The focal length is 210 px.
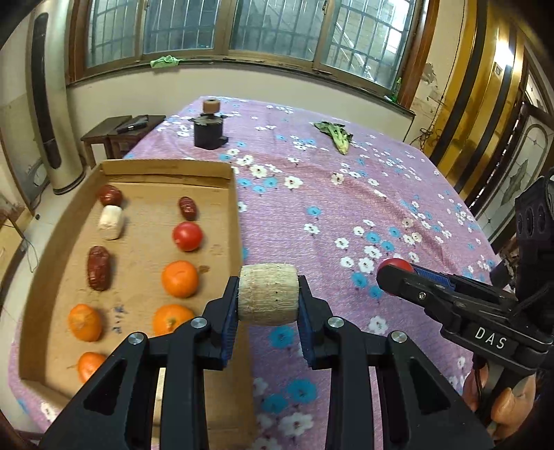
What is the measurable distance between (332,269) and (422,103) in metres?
1.61

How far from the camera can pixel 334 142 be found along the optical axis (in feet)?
1.66

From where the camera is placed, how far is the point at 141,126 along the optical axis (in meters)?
1.05

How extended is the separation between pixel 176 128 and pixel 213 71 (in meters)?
0.99

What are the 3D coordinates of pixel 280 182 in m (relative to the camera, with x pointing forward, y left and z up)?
(0.327, -0.022, 0.069)

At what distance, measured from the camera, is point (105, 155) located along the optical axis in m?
1.29

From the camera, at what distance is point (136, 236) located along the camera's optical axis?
207 mm

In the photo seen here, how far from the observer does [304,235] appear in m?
0.26

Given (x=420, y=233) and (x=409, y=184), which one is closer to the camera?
(x=420, y=233)

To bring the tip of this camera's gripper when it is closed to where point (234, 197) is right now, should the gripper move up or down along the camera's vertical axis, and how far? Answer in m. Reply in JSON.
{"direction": "up", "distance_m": 0.069}

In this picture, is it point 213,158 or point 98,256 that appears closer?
point 98,256

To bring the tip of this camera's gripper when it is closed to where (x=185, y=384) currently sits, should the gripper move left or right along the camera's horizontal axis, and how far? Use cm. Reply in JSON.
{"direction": "left", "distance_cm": 2.4}

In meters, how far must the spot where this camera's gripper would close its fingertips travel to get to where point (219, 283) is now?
0.08

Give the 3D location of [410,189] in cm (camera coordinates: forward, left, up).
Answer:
(42.1, -34.4, 9.1)

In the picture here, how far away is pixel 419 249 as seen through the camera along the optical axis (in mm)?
280

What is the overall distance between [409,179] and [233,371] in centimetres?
56.5

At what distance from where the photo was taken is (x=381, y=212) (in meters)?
0.33

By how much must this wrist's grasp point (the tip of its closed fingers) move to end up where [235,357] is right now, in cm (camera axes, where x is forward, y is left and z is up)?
(1.4, 2.4, -6.8)

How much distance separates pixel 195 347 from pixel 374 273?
237mm

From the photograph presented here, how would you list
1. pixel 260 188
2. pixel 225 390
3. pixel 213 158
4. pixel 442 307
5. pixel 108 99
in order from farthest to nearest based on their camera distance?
pixel 108 99, pixel 213 158, pixel 260 188, pixel 225 390, pixel 442 307

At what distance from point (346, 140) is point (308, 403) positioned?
540 millimetres

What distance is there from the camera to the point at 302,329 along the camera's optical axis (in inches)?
3.40

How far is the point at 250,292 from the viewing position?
0.327 ft

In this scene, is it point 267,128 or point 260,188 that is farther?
point 267,128

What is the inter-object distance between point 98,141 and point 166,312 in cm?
144.0

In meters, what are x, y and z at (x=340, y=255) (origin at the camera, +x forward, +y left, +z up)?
(0.251, -0.091, -0.035)

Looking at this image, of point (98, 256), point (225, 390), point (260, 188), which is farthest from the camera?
point (260, 188)
